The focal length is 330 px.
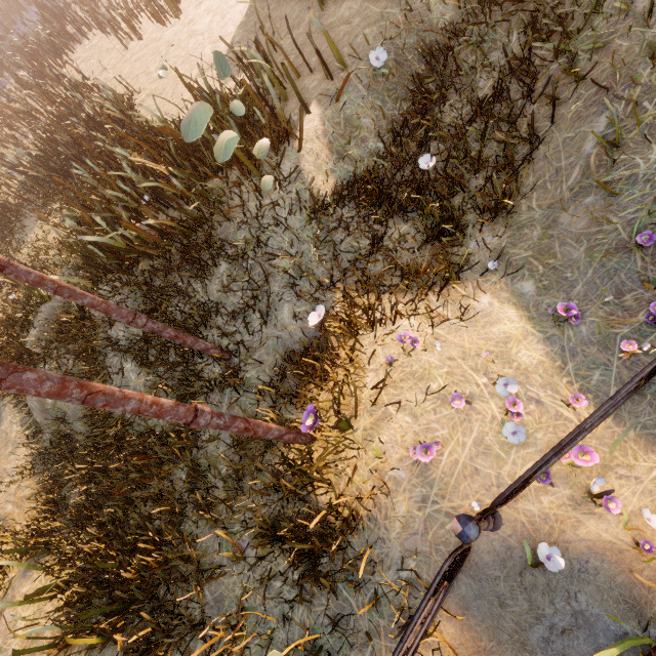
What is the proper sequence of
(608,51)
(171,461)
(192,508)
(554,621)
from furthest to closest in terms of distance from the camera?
(171,461) → (192,508) → (608,51) → (554,621)

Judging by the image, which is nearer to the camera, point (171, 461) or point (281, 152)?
point (281, 152)

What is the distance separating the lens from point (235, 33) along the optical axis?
943 cm

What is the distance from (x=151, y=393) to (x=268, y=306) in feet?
9.21

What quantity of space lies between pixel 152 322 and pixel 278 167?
112 inches

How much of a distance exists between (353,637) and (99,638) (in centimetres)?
371

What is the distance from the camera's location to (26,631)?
16.5 feet

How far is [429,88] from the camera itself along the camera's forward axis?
17.0 feet

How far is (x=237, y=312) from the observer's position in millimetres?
5059

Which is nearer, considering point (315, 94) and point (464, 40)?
point (464, 40)

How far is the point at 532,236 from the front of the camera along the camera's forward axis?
12.4 ft

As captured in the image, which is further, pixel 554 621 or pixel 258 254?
pixel 258 254

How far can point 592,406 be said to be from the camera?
2.98m

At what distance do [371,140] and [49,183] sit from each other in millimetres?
12798

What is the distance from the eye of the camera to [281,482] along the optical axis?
148 inches

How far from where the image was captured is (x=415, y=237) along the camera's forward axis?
15.5 ft

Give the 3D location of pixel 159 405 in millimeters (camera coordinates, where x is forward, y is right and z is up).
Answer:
(2539, -1305, -599)

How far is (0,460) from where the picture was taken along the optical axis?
8.38 metres

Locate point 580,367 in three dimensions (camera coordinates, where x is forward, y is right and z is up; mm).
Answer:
(3150, 2427, -379)

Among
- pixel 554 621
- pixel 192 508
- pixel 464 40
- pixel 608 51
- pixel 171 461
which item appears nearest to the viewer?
pixel 554 621

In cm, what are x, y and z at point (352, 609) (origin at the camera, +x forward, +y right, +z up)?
(332, 24, -285)

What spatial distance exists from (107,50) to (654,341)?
1972 centimetres

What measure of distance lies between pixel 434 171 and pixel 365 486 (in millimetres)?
4356
